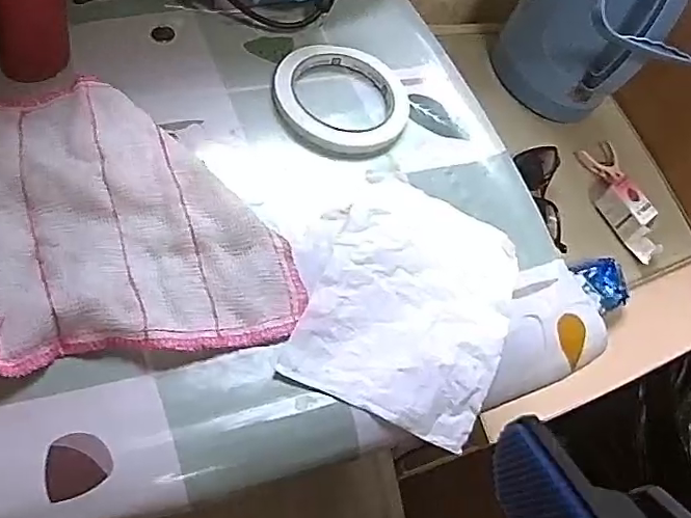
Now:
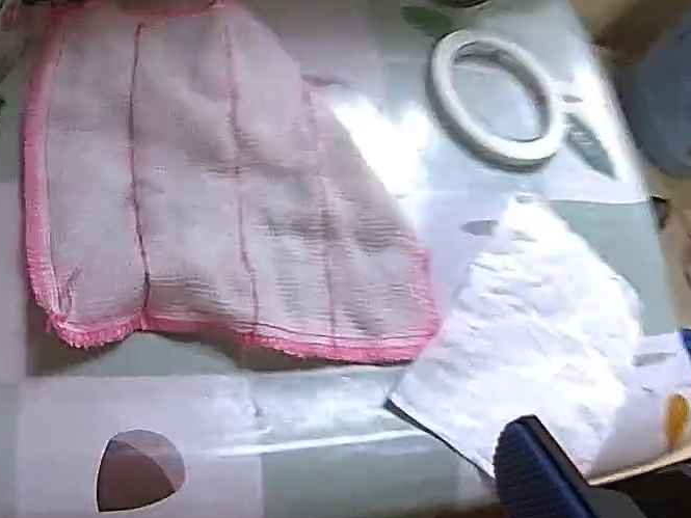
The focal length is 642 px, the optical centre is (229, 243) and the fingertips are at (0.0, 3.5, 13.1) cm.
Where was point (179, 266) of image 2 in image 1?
[76, 299]
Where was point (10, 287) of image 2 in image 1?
out of view
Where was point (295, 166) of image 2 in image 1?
[162, 200]
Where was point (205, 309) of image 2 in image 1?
[105, 329]
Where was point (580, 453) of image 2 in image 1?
[473, 387]
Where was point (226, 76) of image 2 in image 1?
[93, 141]
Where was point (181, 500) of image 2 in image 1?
[114, 483]
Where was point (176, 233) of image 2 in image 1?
[72, 274]
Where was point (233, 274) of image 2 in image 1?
[122, 296]
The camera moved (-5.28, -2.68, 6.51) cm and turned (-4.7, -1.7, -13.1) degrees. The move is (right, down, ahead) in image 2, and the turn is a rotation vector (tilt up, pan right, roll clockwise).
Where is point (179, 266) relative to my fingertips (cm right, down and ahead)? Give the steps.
In image 1: (76, 299)
Lens distortion: small
Without the rotation = (76, 299) rotated by (4.7, 1.7, 13.1) degrees = (93, 213)
Parallax in x = 93 - 179 = -86 px
Pixels from centre = 93 - 229 = -136 px
Depth = (focal length * move right - pixels from centre * move ahead) / parallax = (642 * (-5.28) - (-136) * 6.51) / (-86) = (-3389.76 - (-885.36)) / (-86) = -2504.4 / (-86) = 29.1 cm
Right of the camera = (x - centre x) * depth / focal length = (179 - 229) * 29.1 / 642 = -2.3 cm
Down from the camera = (y - centre y) * depth / focal length = (266 - 243) * 29.1 / 642 = 1.0 cm
From the fingertips = (right, down, depth) - fingertips = (-2.3, 1.0, 29.1) - (0.0, 3.5, 13.1) = (-2.3, -2.5, 16.0) cm
Between the fingers? no
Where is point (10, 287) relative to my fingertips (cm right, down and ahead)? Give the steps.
In image 1: out of view, so can't triangulate
Estimated depth: about 28.1 cm
Right of the camera: about -10.0 cm
Down from the camera: about 2.0 cm
From the fingertips = (right, down, depth) - fingertips = (-10.0, 2.0, 28.1) - (0.0, 3.5, 13.1) = (-10.0, -1.5, 15.0) cm
Between the fingers? no
